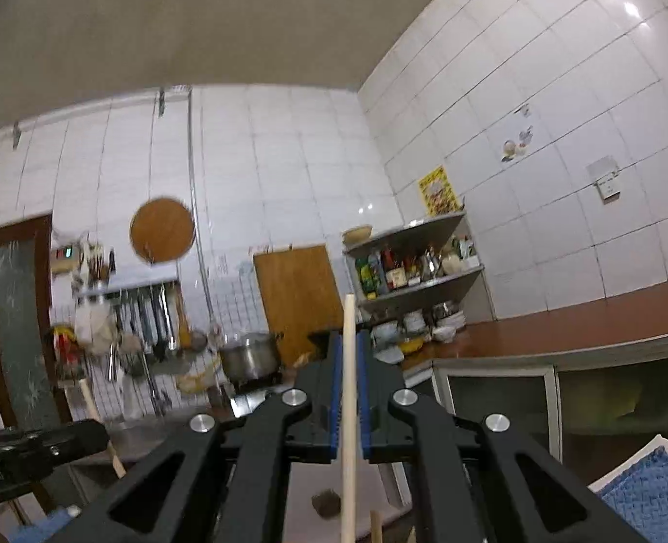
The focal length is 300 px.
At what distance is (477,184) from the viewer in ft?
4.782

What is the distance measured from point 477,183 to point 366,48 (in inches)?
51.00

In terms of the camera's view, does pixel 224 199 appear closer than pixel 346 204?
Yes

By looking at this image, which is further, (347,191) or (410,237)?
(347,191)

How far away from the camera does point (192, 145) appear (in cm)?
155.2

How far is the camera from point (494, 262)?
4.794 ft

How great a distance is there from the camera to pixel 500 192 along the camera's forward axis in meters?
1.345

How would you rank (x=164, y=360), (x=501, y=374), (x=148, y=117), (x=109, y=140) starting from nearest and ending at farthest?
(x=501, y=374)
(x=164, y=360)
(x=109, y=140)
(x=148, y=117)

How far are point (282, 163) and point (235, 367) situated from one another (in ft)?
4.169

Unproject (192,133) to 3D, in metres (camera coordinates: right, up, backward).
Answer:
(-0.885, 0.841, -1.566)

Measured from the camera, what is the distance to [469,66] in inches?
50.08

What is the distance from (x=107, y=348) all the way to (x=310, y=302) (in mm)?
1099

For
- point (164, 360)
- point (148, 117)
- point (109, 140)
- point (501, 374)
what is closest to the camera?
point (501, 374)

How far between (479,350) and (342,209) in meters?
1.209

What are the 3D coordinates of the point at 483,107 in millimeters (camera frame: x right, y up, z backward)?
(797, 880, -1294)

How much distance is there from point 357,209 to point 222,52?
140.8 cm

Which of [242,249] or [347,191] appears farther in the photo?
[347,191]

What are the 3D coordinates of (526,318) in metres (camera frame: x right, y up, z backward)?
(0.943, -0.240, -1.246)

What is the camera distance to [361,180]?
201.3 cm

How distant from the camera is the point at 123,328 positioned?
1177 mm

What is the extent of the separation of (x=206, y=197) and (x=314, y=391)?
1.664 m

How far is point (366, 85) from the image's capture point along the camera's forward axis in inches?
82.95

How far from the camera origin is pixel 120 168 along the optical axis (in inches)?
52.60
